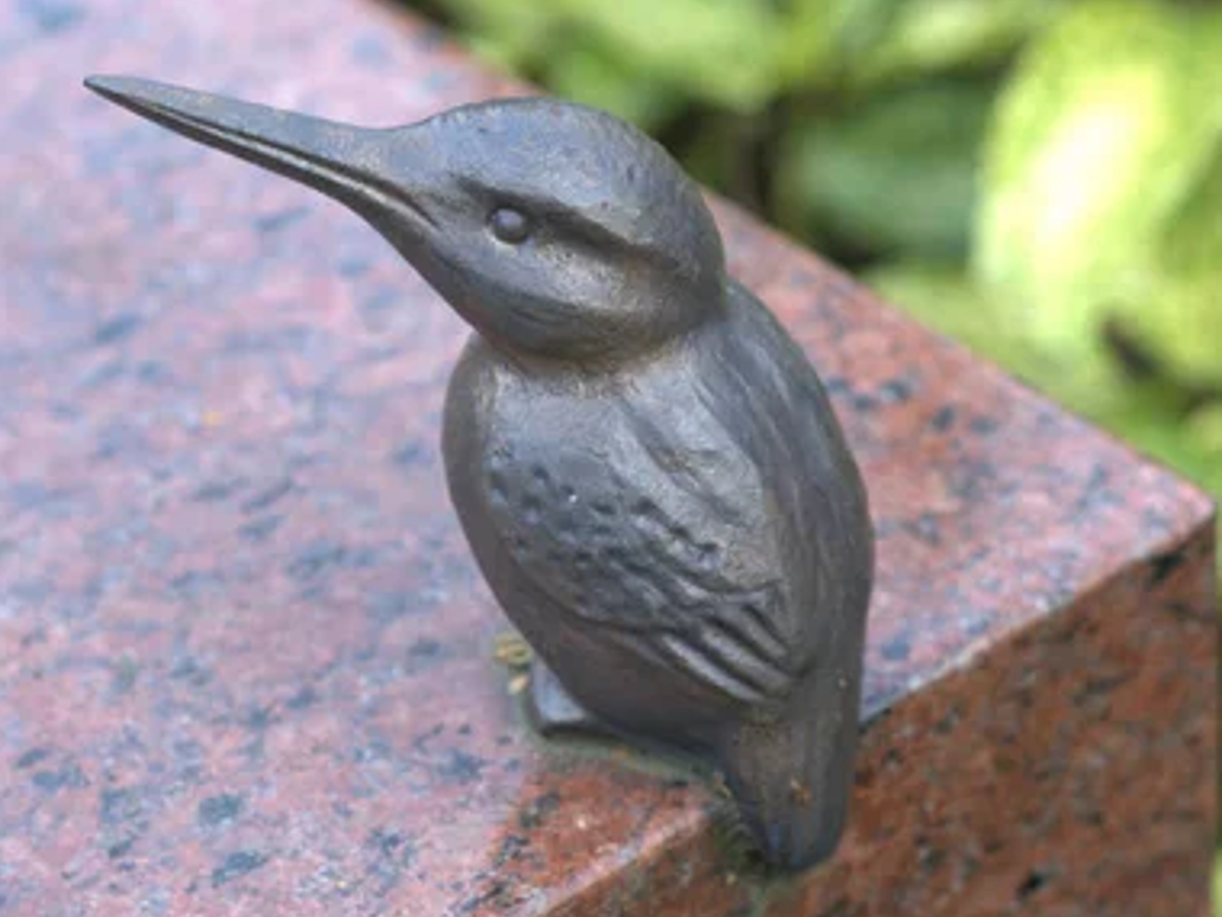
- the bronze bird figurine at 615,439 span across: 5.2 cm
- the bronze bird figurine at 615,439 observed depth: 57.2 cm
